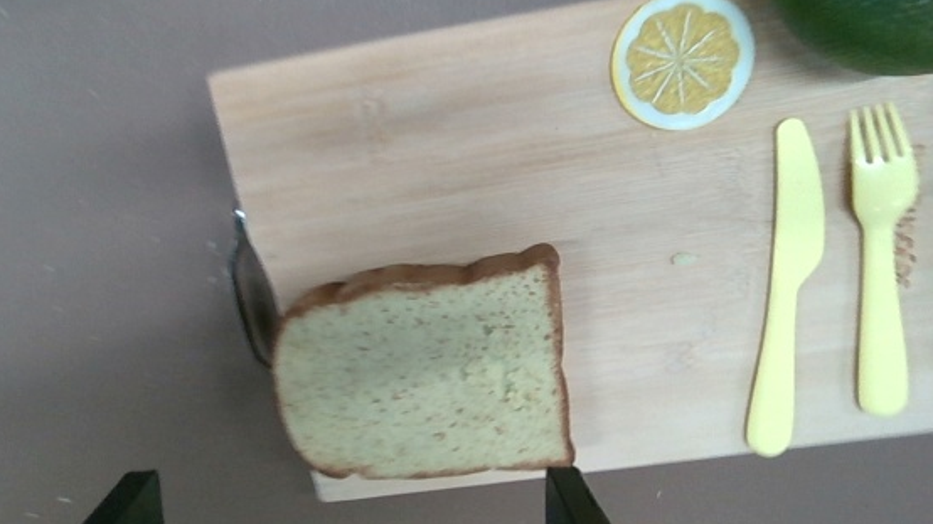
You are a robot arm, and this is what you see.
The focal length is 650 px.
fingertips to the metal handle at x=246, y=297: 18.6 centimeters
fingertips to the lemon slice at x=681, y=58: 22.0 centimeters
